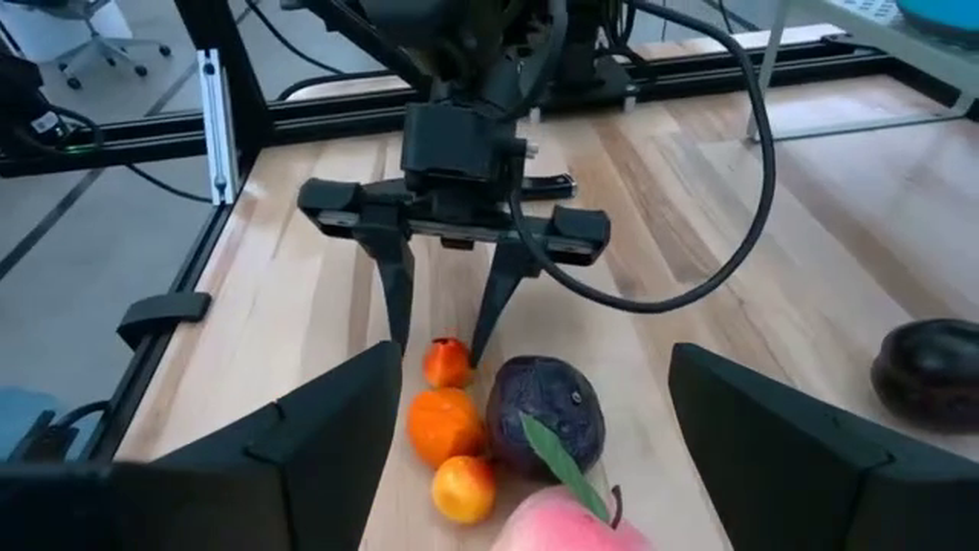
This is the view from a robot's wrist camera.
You point straight at the round orange fruit at (447, 368) after moving 3.7 cm to the left and 9.3 cm down.
In this image, the dark fruit at (542, 389) sits on the gripper's right.
The fingertips would draw even with the dark fruit at (542, 389) after a forward move of 10.4 cm.
